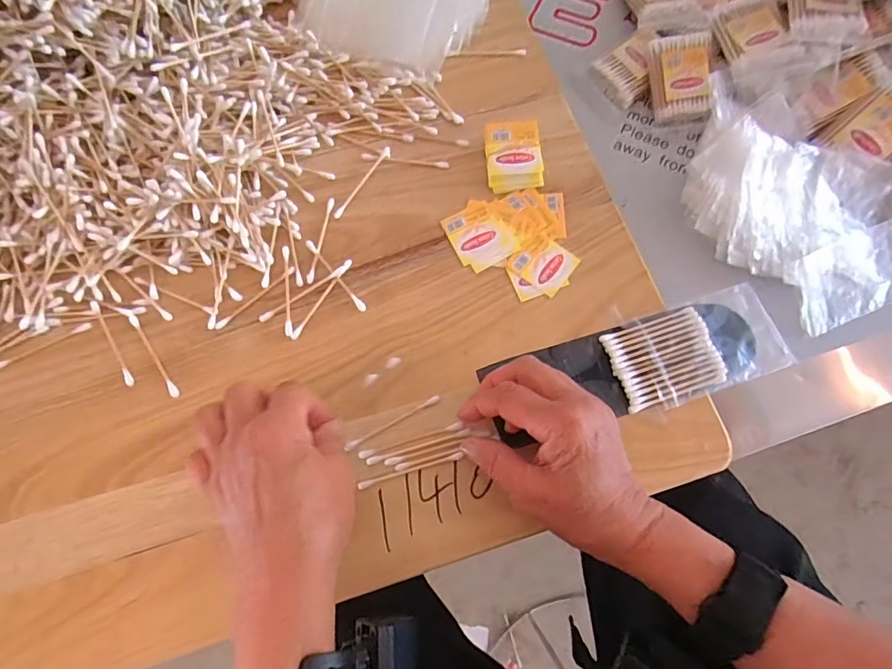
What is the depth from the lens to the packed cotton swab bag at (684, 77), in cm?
45.8
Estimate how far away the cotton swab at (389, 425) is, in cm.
34.0
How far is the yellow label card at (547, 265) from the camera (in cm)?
37.5
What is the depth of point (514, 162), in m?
0.386
